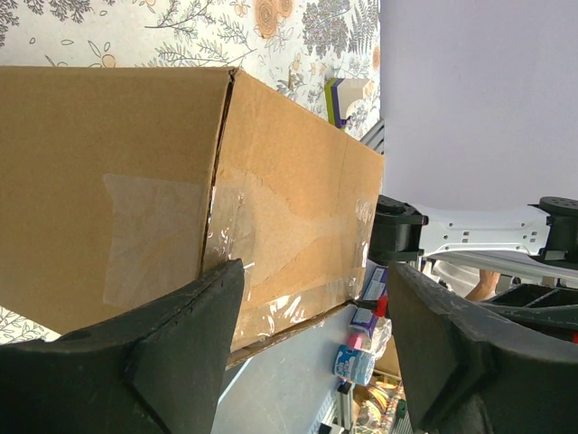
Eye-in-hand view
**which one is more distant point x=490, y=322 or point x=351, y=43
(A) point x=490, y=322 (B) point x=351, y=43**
B

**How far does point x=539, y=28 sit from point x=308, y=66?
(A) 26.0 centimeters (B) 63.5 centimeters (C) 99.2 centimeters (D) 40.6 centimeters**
D

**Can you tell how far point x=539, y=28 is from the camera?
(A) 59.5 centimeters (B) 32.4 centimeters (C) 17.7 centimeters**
A

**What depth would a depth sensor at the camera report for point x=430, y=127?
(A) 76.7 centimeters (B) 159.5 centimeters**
A

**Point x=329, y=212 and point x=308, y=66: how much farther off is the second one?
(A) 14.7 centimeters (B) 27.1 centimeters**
B

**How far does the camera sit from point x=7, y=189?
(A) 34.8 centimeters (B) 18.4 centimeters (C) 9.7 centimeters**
B

